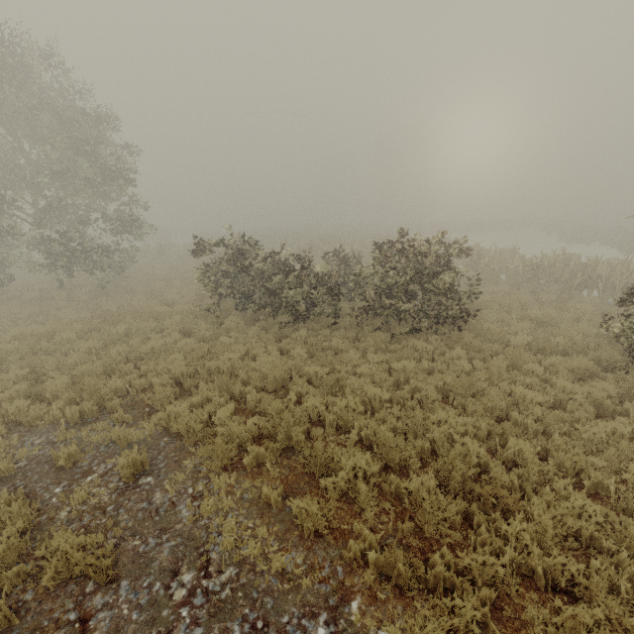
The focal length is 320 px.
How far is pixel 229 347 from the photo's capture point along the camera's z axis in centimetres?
1022

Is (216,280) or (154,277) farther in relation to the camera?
(154,277)

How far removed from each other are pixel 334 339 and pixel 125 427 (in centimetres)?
615

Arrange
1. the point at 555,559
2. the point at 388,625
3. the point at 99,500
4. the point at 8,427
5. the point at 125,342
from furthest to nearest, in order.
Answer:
the point at 125,342, the point at 8,427, the point at 99,500, the point at 555,559, the point at 388,625

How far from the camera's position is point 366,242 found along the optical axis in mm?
29766

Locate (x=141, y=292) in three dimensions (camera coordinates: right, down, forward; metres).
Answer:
(-10.00, -1.38, 18.03)

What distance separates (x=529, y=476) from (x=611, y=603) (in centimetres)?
214

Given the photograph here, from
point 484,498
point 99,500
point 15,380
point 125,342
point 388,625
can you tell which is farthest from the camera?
point 125,342

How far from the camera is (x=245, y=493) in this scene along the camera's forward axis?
5.32 meters

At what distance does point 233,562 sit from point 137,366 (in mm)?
7418

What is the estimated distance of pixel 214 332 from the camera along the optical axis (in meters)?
11.8

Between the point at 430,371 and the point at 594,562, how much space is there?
512 cm

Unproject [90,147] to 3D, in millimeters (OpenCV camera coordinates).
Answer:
(-10834, -8131, 15172)

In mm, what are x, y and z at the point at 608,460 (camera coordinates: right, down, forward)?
(5015, 2461, 5449)

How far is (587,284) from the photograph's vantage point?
15.2 m

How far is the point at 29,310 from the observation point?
14.3m

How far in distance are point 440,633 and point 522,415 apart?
190 inches

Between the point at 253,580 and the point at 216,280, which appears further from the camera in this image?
the point at 216,280

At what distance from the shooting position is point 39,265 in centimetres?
1717

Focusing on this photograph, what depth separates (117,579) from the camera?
163 inches

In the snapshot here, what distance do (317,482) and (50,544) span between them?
387 cm

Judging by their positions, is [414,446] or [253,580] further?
[414,446]
